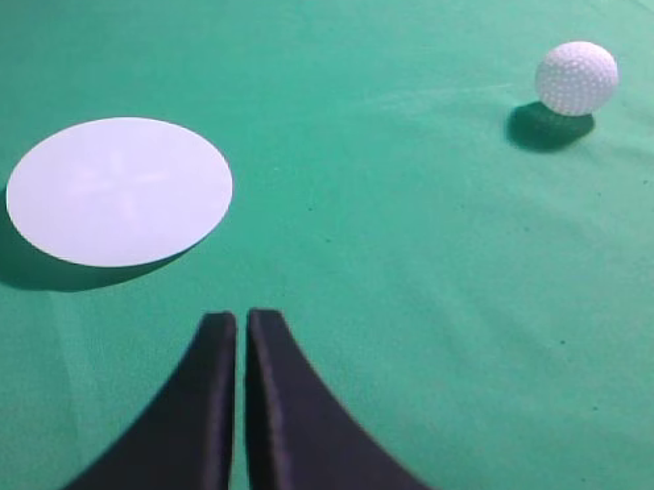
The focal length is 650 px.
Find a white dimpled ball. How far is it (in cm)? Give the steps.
Location: (579, 73)
Endpoints: (576, 42), (576, 115)
Size in pixels = 115 - 42 = 73 px
Physical size: about 3.8 cm
Distance from the camera = focal length * physical size / size in pixels = 650 * 3.8 / 73 = 33.8 cm
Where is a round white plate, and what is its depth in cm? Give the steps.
Location: (119, 191)
Endpoints: (7, 192), (232, 192)
Size in pixels = 232 - 7 = 225 px
Physical size: about 11.9 cm
Distance from the camera = focal length * physical size / size in pixels = 650 * 11.9 / 225 = 34.4 cm
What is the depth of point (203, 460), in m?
0.073
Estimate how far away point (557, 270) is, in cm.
28.2
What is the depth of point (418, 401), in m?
0.243
